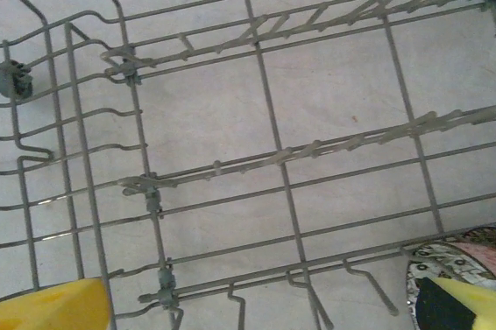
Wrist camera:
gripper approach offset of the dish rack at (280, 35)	26.6 centimeters
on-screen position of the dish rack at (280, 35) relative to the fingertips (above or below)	above
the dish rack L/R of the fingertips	right
